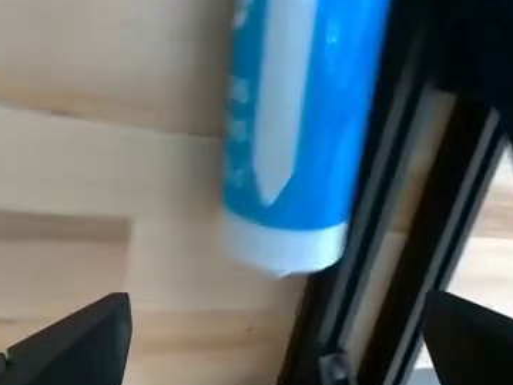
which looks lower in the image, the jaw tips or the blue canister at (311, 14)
The jaw tips.
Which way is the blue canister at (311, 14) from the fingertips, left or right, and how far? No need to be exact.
Right: 1 cm.
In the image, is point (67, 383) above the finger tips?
No.
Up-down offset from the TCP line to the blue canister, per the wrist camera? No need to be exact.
Up: 7 cm.
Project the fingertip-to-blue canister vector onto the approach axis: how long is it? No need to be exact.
Roughly 4 cm.
